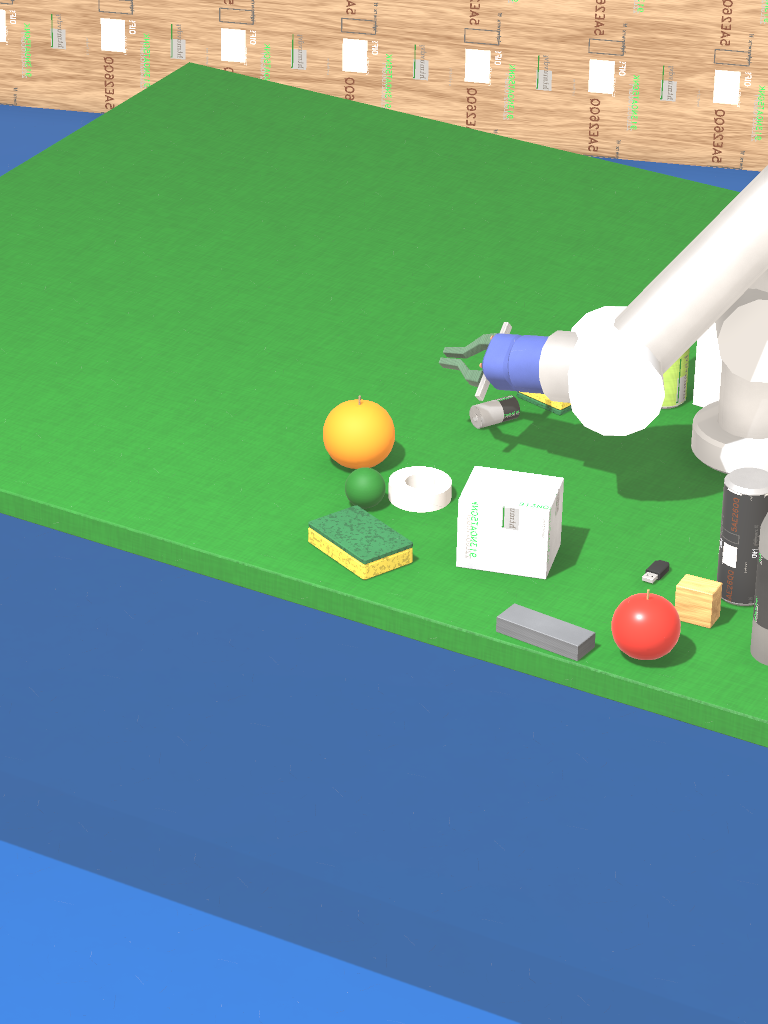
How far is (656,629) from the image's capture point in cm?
346.6

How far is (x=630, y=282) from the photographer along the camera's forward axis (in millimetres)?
4253

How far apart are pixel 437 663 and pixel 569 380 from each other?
119.1 centimetres

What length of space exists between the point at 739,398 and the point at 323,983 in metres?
0.888

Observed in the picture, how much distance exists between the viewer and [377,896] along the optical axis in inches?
170.91

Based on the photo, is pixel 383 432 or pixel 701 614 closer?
pixel 701 614

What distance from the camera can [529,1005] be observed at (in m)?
4.157

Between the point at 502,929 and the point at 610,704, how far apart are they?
0.533 meters

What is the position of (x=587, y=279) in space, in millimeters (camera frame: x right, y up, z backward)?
(242, 276, -4258)

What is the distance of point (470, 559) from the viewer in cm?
364.6

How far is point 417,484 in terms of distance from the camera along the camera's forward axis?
3793mm

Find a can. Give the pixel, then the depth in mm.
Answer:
(741, 533), 3554 mm

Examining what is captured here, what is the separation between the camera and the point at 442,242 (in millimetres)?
4341

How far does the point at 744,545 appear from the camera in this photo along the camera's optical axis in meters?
3.560

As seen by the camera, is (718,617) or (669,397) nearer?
(718,617)

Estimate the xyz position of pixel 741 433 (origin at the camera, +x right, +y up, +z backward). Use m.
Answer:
(0.383, 0.084, -3.838)

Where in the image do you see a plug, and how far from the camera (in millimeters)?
[656,571], 3637 millimeters

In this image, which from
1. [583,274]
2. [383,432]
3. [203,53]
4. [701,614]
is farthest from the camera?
[203,53]

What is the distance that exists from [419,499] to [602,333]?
26.1 cm
